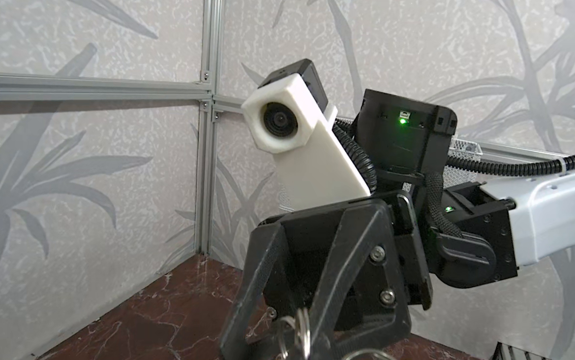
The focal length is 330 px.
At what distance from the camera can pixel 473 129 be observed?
23.78 inches

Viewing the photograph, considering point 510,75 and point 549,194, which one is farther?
point 510,75

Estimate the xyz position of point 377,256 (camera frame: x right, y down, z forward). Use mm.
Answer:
(46, 36, 166)

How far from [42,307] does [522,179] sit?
70.3 centimetres

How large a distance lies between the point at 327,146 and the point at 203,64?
2.237ft

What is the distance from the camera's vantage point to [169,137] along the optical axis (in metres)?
0.756

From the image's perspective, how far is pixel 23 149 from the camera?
0.505 meters

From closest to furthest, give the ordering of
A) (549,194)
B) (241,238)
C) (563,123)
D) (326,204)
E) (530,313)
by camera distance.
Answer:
(326,204), (549,194), (563,123), (530,313), (241,238)

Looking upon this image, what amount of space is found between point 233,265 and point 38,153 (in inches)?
20.39

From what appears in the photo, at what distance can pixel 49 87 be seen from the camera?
48.4cm

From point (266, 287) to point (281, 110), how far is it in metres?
0.094

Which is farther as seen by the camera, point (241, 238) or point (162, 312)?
point (241, 238)

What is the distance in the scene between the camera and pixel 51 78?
48.5 centimetres

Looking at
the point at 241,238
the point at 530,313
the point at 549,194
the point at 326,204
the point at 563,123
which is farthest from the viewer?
the point at 241,238

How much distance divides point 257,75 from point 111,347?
1.867 feet

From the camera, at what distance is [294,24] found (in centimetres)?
71.0

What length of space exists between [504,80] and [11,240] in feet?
2.736

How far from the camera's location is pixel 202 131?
32.68 inches

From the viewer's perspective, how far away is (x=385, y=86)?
65.7 cm

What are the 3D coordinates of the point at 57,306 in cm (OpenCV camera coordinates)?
(-39.2, 20.2, 59.7)

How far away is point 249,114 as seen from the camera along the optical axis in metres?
0.184

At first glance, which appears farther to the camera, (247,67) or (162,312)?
(247,67)

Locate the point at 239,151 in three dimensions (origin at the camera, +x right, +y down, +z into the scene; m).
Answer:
(-0.116, -0.067, 0.830)
